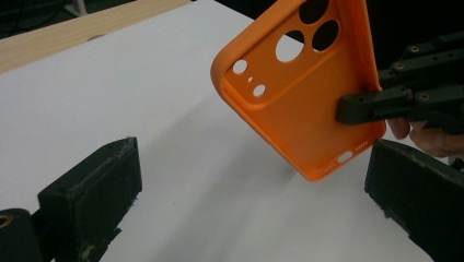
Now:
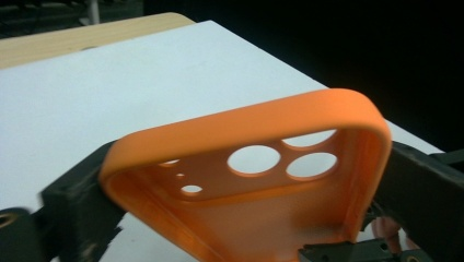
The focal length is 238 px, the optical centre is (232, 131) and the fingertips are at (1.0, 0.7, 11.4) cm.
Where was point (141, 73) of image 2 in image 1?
[151, 57]
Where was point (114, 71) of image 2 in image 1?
[126, 57]
